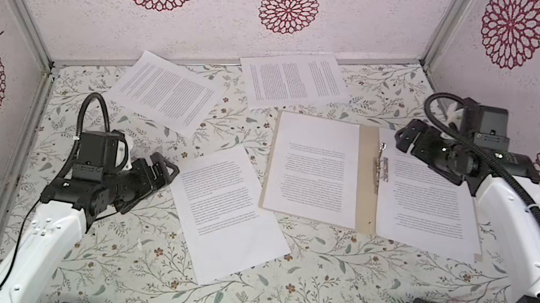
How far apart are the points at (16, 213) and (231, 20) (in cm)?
74.4
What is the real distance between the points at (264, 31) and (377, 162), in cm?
49.2
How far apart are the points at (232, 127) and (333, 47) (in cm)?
43.0
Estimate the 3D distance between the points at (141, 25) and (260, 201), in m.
0.607
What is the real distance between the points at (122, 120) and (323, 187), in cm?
55.6
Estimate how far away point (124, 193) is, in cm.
70.9
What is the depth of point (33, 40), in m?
1.178
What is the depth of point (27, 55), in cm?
119.3
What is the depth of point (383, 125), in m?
1.094
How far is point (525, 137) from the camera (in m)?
0.904
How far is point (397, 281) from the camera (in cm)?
83.5
